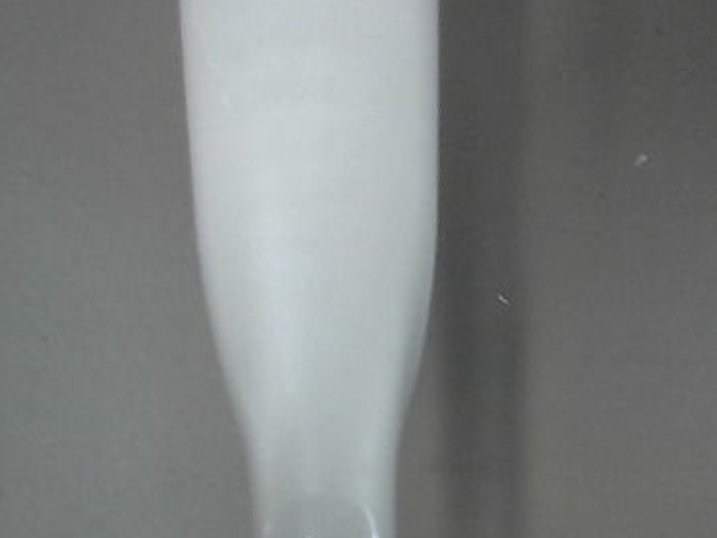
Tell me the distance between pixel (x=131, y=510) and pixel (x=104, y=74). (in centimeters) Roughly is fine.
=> Roughly 14 cm in a straight line.
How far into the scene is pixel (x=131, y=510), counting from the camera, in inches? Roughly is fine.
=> Estimated at 12 in.
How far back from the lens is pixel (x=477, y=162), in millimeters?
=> 300 mm.
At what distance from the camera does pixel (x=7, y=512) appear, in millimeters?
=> Looks like 291 mm.
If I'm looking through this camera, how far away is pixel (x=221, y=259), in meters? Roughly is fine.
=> Approximately 0.12 m.
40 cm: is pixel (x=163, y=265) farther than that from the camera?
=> no
